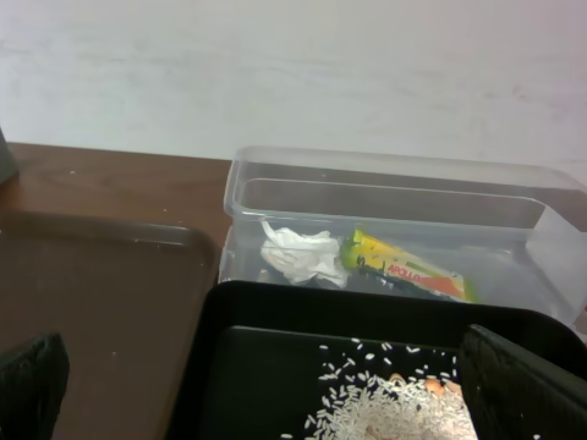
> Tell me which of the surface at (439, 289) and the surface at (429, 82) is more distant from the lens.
surface at (429, 82)
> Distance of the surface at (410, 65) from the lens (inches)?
21.7
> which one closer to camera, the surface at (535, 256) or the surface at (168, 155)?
surface at (535, 256)
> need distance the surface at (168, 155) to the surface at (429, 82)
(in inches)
15.5
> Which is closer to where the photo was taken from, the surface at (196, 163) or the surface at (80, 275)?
surface at (80, 275)
